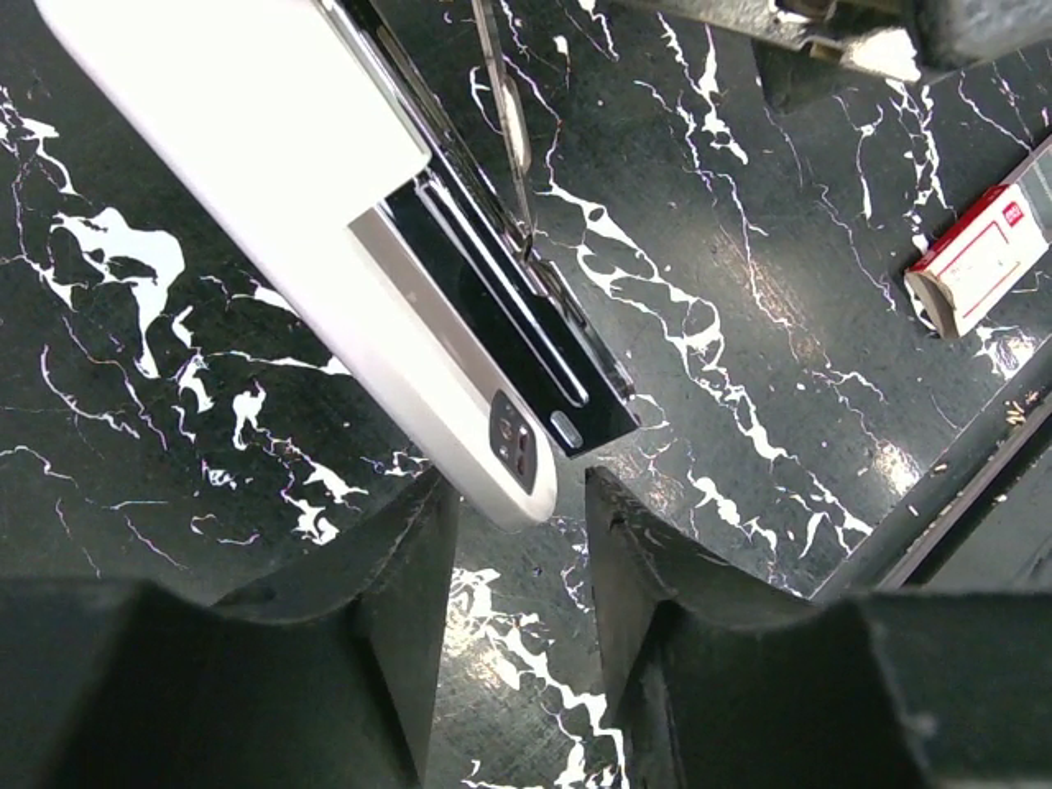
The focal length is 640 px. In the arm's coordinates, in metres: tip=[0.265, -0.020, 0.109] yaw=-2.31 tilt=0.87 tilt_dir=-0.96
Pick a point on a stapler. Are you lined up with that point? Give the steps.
Stapler: pixel (290, 110)
Going straight down, the gripper lands at: (454, 444)
Offset right in the picture ≈ -0.045 m
Offset up in the picture ≈ 0.054 m
Picture right, in the arm's axes = (cos(yaw), sin(yaw)) = (cos(-2.31), sin(-2.31)) = (-0.674, -0.739)
Picture up, in the arm's axes = (-sin(yaw), cos(yaw)) = (0.739, -0.674)
Move = offset right * picture right + offset up * picture up = -0.045 * (-0.674, -0.739) + 0.054 * (0.739, -0.674) = (0.070, -0.003) m
Target = tip + move = (0.265, -0.020) + (0.070, -0.003) = (0.335, -0.023) m
Distance to move = sqrt(0.070^2 + (-0.003)^2) = 0.070 m
Lined up (within 0.02 m)? 0.070 >= 0.02, so no
